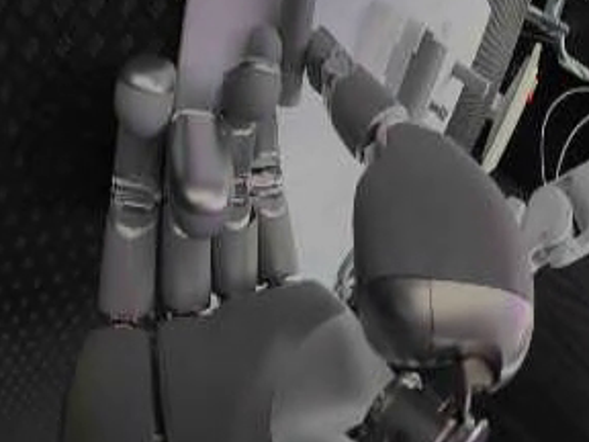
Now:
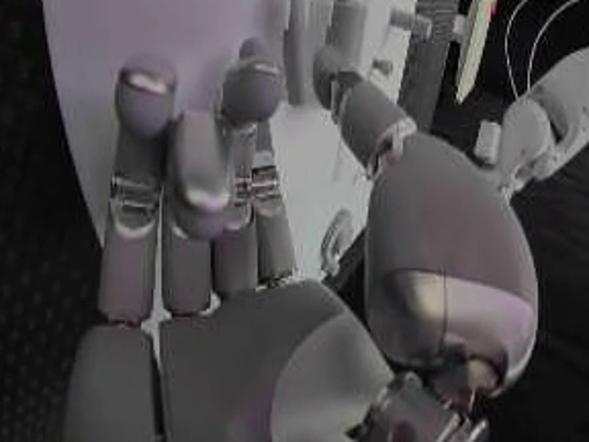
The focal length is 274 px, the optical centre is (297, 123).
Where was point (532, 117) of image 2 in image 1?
[557, 205]
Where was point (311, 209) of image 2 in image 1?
[342, 228]
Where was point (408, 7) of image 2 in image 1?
[467, 63]
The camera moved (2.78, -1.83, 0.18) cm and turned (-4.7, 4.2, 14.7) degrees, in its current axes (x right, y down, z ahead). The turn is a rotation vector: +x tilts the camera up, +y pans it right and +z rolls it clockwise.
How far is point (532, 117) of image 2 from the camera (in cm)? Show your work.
In image 1: (557, 205)
Lens distortion: too large to triangulate
Depth by eye: about 31.9 cm
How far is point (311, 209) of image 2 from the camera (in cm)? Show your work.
In image 1: (342, 228)
Lens distortion: too large to triangulate
Depth by eye: about 26.8 cm
